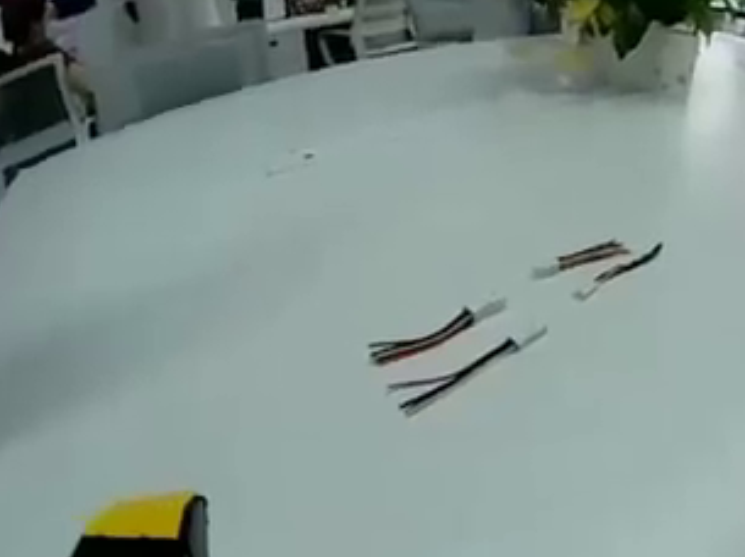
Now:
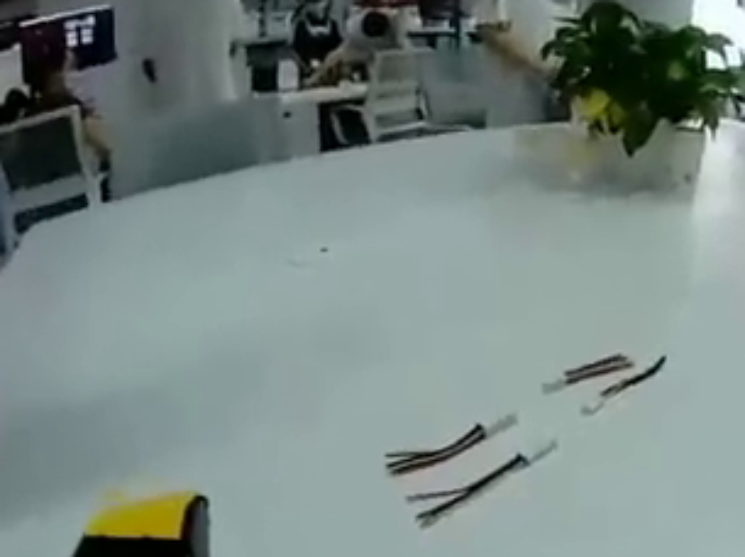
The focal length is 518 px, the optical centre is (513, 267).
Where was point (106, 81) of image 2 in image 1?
[88, 29]
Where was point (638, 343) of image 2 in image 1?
[632, 231]
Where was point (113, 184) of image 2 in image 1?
[100, 123]
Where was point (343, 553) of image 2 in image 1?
[326, 447]
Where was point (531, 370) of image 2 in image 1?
[520, 257]
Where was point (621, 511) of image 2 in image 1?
[617, 396]
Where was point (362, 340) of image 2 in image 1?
[349, 238]
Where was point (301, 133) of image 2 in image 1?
[289, 60]
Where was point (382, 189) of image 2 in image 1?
[369, 100]
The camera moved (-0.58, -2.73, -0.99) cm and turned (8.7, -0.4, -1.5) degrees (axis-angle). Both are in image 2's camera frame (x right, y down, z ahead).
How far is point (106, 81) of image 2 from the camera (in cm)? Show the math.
Match in image 1: (88, 29)
Lens distortion: too large to triangulate
Estimated depth ≈ 219.8 cm
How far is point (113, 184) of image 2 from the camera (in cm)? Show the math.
Match in image 1: (100, 123)
Lens distortion: too large to triangulate
Estimated depth ≈ 91.2 cm
